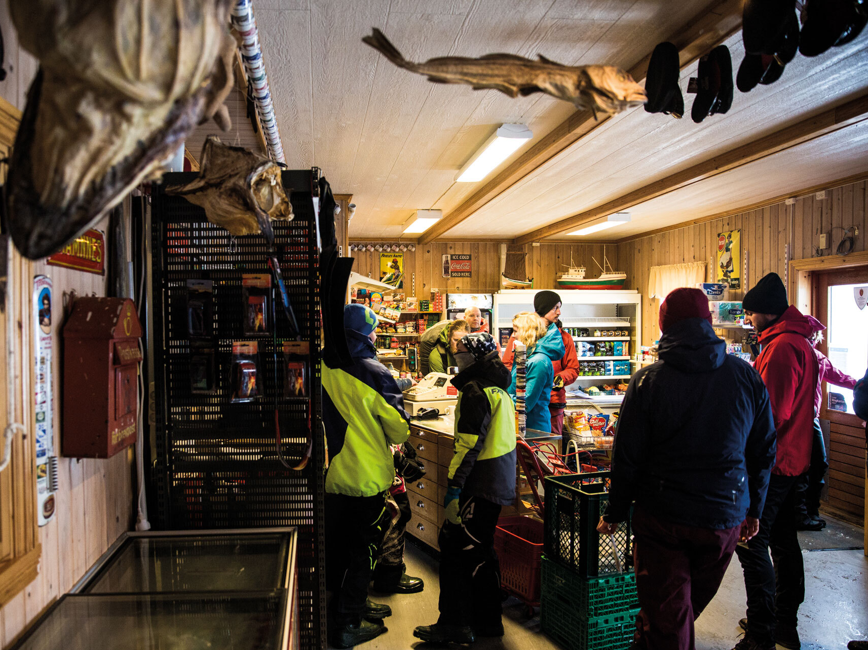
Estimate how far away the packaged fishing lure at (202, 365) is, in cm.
220.7
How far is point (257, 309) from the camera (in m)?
2.205
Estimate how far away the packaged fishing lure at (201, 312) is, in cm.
218.2
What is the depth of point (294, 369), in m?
2.279
